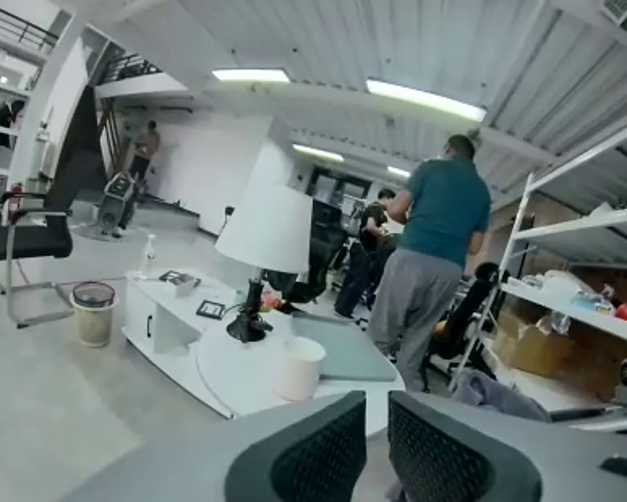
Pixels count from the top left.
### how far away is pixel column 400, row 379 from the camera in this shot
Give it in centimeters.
52.5 cm.

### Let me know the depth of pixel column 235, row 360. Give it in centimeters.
47.0 cm.

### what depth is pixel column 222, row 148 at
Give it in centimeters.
503.9 cm.

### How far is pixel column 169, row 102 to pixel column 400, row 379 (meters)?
6.948 m.

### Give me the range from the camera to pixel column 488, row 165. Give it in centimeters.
316.2 cm.

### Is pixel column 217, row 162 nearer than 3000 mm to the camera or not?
No.

